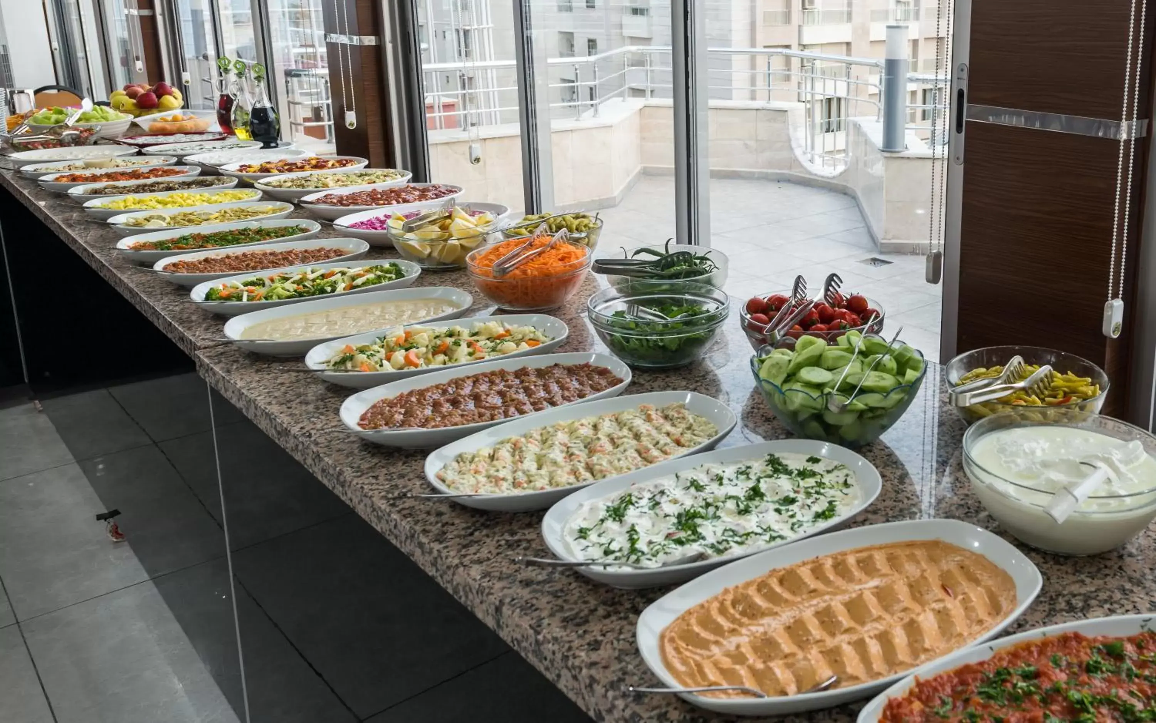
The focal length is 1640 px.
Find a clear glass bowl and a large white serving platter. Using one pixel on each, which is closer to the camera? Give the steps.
Clear glass bowl: pixel (834, 422), depth ~ 216.8 cm
Large white serving platter: pixel (813, 551), depth ~ 189.7 cm
Depths: 189.7 < 216.8
Closer to the camera: large white serving platter
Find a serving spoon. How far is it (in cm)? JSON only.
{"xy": [735, 687], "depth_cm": 167.9}
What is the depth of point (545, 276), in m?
2.897
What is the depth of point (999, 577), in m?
1.835
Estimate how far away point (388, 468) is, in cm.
225.4
